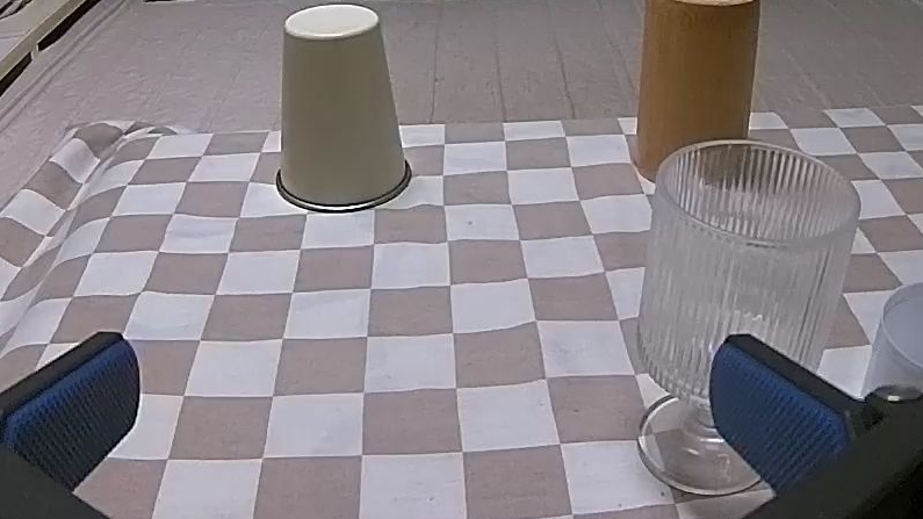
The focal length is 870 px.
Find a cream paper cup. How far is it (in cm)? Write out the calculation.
Pixel: (340, 108)
Edge pixels: (344, 4), (344, 210)
Size in the image = 210 - 4 = 206 px
Physical size ~ 12.2 cm
Depth = focal length * physical size / size in the image = 870 * 12.2 / 206 = 51.5 cm
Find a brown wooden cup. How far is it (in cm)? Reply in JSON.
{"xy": [697, 77], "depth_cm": 48.1}
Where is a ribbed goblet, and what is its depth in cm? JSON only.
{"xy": [737, 292], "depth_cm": 25.8}
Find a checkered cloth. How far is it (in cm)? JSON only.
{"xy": [311, 338], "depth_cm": 40.4}
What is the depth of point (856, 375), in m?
0.351
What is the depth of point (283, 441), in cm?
34.2
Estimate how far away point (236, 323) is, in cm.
41.3
